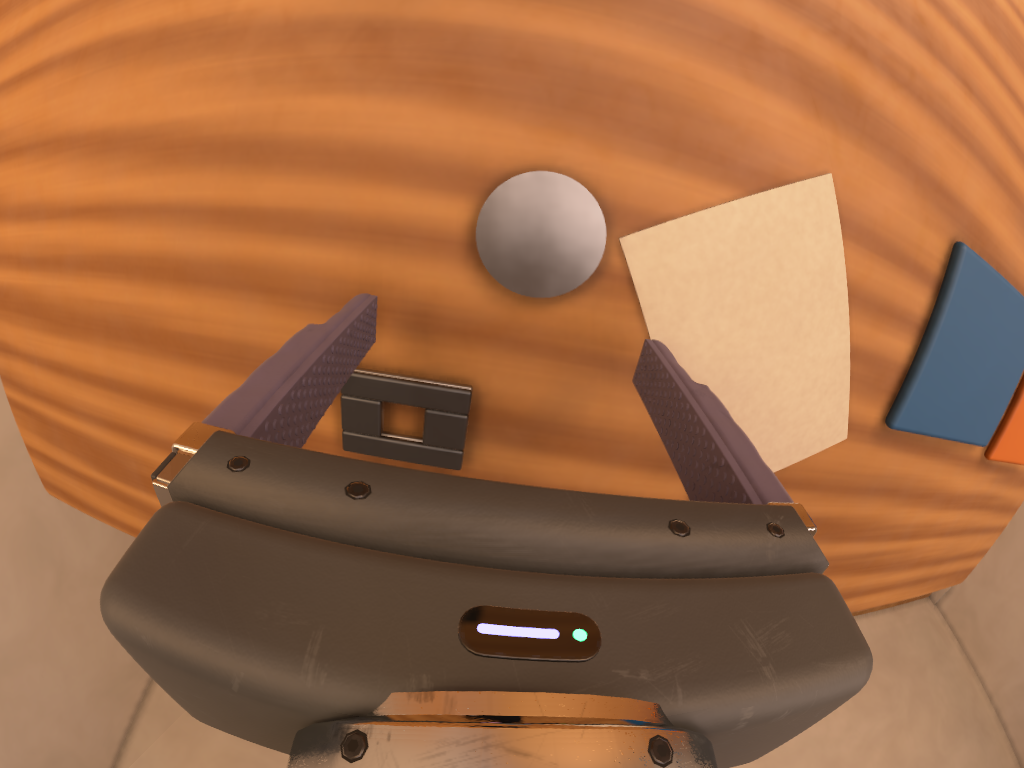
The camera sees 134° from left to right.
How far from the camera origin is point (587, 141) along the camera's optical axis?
0.623 feet

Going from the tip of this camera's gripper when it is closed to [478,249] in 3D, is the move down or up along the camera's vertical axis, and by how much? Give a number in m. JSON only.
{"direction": "up", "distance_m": 0.045}

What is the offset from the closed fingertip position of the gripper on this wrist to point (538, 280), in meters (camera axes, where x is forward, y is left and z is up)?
(0.009, -0.014, 0.030)

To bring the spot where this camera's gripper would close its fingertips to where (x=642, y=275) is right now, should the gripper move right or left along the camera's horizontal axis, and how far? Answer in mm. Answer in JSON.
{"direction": "right", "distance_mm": 70}

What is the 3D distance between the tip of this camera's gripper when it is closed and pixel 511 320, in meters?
0.030

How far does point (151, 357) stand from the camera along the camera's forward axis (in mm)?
244

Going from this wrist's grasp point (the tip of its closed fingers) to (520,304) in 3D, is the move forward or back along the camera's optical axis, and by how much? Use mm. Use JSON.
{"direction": "forward", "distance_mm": 23}

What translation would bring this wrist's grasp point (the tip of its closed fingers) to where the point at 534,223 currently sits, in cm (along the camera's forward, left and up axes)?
(-0.5, -1.2, 5.6)

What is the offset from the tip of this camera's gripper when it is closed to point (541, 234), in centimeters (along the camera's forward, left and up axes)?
(-0.2, -1.5, 5.1)

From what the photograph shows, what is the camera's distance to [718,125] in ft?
0.596

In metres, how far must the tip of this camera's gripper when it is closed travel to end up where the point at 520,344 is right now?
0.034

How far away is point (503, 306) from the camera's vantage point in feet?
0.757

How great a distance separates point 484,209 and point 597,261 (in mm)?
61

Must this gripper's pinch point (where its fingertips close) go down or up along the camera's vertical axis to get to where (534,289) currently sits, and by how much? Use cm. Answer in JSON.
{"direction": "up", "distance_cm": 2.6}

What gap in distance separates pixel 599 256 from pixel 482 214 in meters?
0.061

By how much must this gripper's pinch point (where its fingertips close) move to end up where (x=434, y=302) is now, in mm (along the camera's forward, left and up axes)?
(22, 40, 22)

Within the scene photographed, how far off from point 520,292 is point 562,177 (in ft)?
0.202

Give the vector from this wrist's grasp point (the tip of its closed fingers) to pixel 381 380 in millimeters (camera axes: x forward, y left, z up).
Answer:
(33, 73, -20)

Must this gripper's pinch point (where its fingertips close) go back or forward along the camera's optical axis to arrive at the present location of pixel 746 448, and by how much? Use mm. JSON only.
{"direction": "back", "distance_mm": 81}

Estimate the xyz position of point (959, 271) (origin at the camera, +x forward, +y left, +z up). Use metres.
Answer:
(0.192, -0.325, 0.082)
